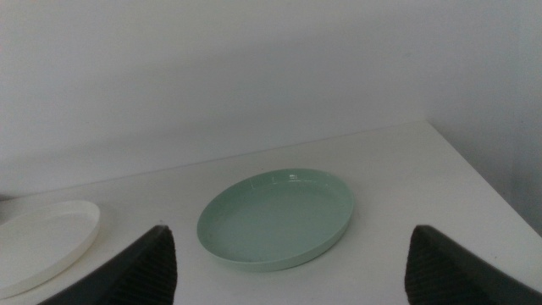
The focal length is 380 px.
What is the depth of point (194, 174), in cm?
62.8
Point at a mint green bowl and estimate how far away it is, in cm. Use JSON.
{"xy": [277, 218], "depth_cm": 45.6}
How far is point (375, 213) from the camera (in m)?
0.43
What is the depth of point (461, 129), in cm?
62.9
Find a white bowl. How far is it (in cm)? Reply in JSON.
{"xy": [47, 241], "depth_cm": 52.5}
